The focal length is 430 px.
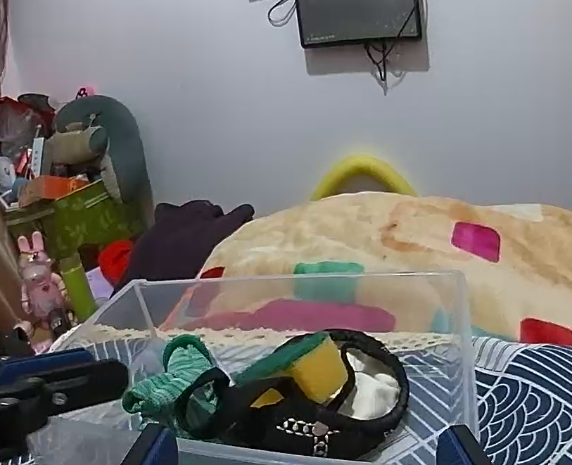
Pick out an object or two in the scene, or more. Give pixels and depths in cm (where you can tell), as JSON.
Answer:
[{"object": "yellow-and-green sponge", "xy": [314, 361], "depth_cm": 21.3}, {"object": "patterned bedspread", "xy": [549, 414], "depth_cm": 19.1}, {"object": "black chain-trimmed pouch", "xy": [317, 414]}]

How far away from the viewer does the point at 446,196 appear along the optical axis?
4.816ft

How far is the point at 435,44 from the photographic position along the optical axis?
1.29m

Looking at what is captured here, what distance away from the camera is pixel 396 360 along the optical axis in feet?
0.82

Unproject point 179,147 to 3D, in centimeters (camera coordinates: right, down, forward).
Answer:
(-43.6, -36.2, 174.6)

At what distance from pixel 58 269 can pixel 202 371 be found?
109.8 cm

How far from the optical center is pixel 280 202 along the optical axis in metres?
1.70

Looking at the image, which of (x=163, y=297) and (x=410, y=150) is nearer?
(x=163, y=297)

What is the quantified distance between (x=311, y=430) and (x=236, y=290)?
137 mm

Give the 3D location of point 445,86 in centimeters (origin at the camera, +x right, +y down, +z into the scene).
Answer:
(51.4, -50.5, 133.0)

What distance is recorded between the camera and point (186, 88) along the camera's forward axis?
5.368ft

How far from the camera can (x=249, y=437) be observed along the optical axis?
0.646 ft

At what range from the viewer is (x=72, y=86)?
1.79 m

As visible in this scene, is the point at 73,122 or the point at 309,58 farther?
the point at 73,122

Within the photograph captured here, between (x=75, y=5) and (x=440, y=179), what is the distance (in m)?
1.72

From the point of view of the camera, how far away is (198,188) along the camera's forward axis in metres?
1.79

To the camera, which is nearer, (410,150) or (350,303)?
(350,303)

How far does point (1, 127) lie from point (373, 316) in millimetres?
2088
